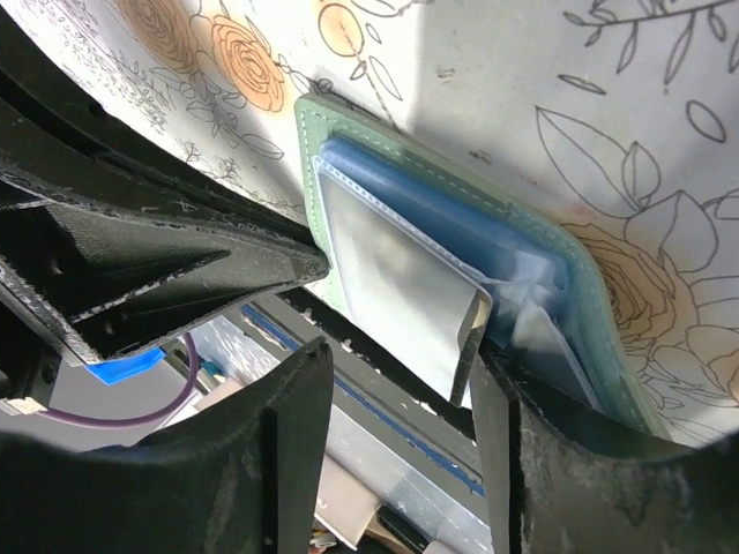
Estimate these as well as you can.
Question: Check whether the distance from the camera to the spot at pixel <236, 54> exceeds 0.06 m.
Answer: Yep

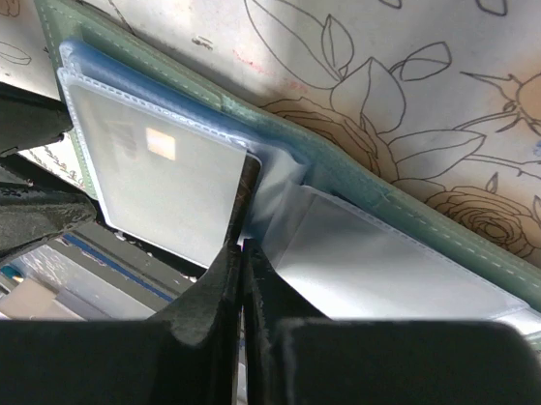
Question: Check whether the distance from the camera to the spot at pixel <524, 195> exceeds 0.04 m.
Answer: Yep

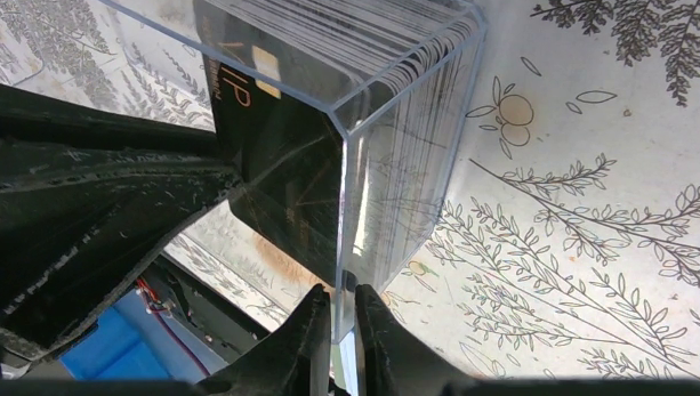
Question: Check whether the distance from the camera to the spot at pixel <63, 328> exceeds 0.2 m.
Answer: Nope

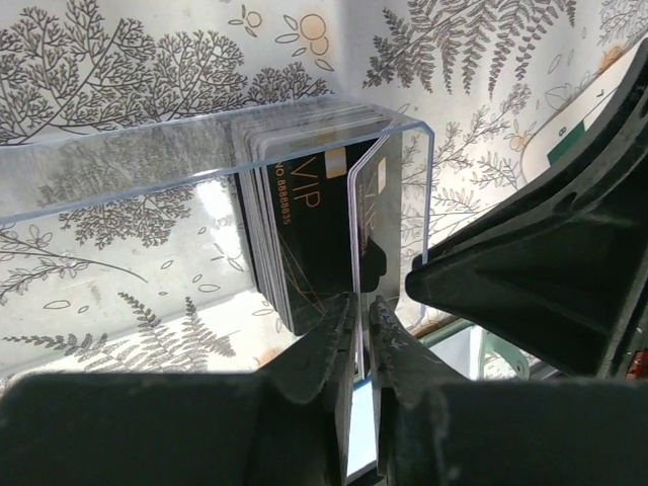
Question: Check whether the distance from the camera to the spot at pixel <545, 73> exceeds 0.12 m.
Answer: Yep

